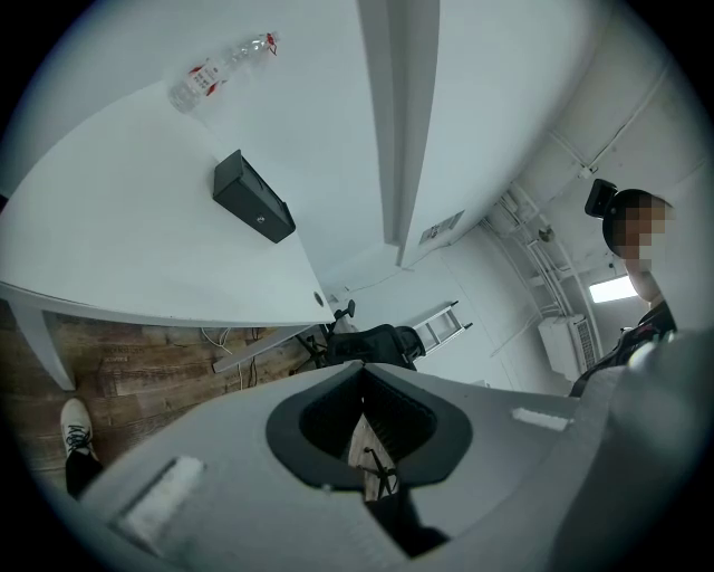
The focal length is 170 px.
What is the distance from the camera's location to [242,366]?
0.936 m

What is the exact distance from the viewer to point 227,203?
28.9 centimetres

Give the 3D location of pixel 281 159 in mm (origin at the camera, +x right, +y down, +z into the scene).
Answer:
(-295, -479, 531)

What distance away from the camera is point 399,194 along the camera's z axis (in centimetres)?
110.5

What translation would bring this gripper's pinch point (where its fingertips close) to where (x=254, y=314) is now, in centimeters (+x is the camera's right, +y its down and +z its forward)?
(-18.2, -0.1, 14.6)

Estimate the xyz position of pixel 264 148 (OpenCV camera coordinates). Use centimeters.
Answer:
(-33.0, -47.9, 45.7)

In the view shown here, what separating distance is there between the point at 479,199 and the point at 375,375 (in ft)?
6.858

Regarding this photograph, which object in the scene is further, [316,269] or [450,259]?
[450,259]

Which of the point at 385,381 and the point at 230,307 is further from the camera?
the point at 230,307

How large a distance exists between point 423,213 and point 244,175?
1.197 meters

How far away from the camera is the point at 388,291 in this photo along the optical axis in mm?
2318

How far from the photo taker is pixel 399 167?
2.809 feet

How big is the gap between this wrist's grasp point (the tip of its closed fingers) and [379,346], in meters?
1.100

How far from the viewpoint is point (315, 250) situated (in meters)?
1.274

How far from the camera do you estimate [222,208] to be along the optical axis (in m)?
0.286

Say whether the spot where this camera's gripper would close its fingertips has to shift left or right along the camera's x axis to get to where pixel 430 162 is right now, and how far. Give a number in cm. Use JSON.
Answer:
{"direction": "right", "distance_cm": 34.6}

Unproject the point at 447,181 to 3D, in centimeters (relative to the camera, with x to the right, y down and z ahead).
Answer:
(57.6, -65.6, 91.6)

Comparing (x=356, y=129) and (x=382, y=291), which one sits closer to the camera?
(x=356, y=129)

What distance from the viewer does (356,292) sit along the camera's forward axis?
2.335m

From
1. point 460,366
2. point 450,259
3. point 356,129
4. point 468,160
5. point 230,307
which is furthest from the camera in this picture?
point 450,259

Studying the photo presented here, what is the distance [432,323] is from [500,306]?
1.169m

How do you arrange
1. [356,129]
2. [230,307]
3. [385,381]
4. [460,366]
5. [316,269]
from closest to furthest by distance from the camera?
[385,381] < [230,307] < [356,129] < [316,269] < [460,366]

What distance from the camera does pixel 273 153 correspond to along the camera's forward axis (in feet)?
1.617

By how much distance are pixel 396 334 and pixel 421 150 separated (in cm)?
105.4

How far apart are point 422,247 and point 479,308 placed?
1291 millimetres

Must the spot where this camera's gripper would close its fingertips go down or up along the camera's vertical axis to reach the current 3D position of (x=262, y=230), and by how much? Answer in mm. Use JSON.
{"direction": "up", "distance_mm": 197}

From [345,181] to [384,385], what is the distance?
36.58 inches
